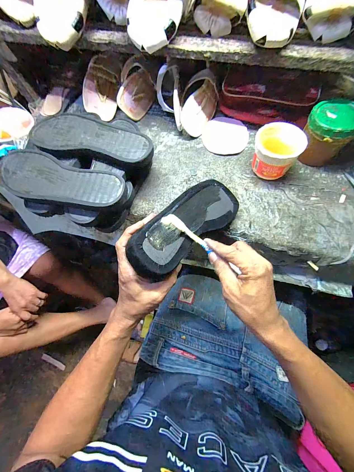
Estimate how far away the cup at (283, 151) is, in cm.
43.1
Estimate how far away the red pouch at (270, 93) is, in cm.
49.8
